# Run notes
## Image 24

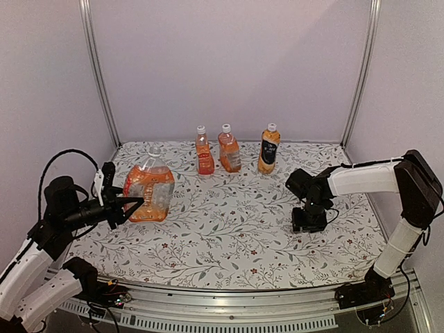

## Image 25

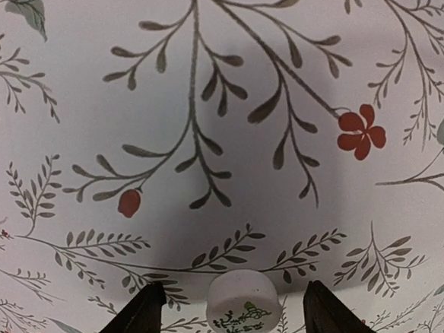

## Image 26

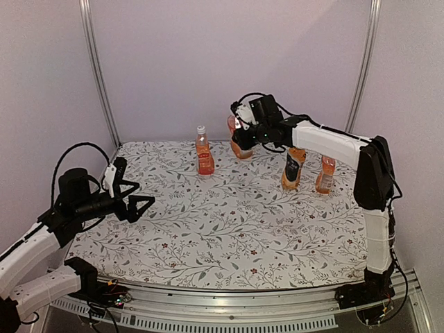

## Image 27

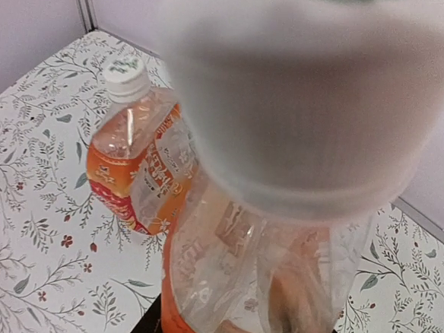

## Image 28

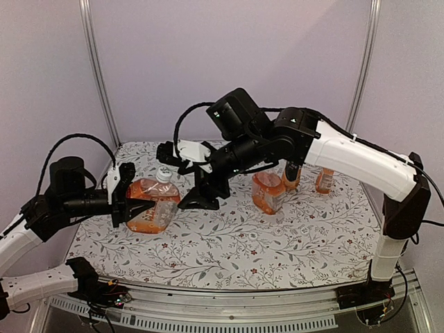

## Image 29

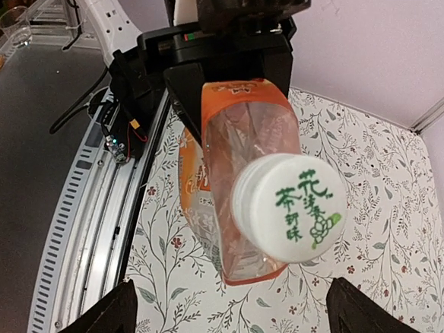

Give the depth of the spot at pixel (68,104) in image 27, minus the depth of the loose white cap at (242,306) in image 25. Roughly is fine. 31 cm.
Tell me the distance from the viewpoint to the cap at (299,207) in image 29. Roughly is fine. 6 cm.
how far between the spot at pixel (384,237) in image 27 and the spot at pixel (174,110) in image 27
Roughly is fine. 32 cm.
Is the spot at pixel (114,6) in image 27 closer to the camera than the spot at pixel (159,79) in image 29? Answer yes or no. No.
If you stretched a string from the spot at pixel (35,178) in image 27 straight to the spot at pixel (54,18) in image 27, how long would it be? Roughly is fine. 42 cm.
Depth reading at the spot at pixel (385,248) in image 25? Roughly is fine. 9 cm.
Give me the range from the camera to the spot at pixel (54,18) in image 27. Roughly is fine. 46 cm.
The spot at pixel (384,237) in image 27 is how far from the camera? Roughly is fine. 31 cm.
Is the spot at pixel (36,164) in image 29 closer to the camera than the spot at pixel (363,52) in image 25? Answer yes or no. No.
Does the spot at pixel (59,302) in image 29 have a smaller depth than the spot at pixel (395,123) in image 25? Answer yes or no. No.
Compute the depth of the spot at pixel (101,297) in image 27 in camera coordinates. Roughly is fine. 25 cm.
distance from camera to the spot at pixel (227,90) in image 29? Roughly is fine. 12 cm.
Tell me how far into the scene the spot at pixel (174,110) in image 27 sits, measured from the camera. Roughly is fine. 22 cm.
